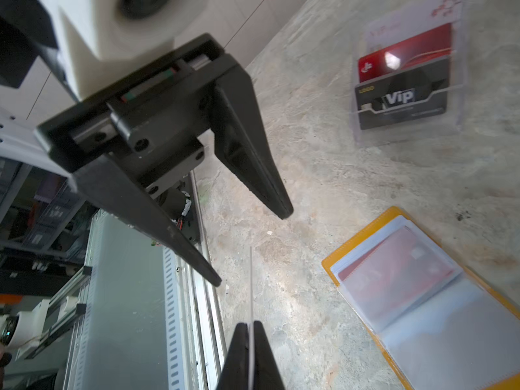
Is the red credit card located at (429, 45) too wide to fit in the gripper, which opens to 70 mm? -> Nope
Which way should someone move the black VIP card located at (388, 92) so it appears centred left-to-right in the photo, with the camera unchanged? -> left
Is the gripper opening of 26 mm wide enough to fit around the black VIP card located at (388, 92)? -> Nope
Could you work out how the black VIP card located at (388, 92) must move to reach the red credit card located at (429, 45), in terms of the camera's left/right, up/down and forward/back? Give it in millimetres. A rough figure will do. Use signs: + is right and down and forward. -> (+26, -34, -25)
